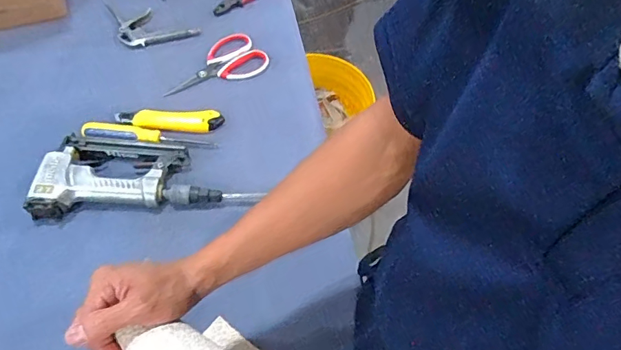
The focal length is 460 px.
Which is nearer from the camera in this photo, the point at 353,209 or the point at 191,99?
the point at 353,209

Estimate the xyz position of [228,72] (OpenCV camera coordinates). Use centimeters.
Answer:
(-14.4, -18.0, 81.3)

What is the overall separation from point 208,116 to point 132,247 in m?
0.238

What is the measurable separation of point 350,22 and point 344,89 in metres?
0.740

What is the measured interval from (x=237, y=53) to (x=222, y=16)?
0.099 m

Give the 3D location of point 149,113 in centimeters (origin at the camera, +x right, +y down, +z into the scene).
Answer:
(-25.6, -9.8, 73.3)

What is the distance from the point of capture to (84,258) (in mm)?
631

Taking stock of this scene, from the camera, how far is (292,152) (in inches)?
29.41

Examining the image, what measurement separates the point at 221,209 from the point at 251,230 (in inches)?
9.89

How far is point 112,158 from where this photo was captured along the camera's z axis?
689mm

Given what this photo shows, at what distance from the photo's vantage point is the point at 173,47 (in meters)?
0.842

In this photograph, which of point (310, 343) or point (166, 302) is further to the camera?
point (310, 343)

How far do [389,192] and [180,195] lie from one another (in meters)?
0.341

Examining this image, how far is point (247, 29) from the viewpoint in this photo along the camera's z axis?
872 millimetres

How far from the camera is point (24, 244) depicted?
63.5cm

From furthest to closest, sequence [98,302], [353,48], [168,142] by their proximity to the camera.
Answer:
[353,48] > [168,142] > [98,302]

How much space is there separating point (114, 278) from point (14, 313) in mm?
302

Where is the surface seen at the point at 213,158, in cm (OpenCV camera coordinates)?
(-15.1, -2.5, 72.0)

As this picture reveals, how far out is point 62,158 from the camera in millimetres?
662

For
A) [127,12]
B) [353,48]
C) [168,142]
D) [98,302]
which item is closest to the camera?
[98,302]

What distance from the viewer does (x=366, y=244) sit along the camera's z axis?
647 millimetres

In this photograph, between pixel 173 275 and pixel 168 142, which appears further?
pixel 168 142

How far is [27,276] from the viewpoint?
614 millimetres
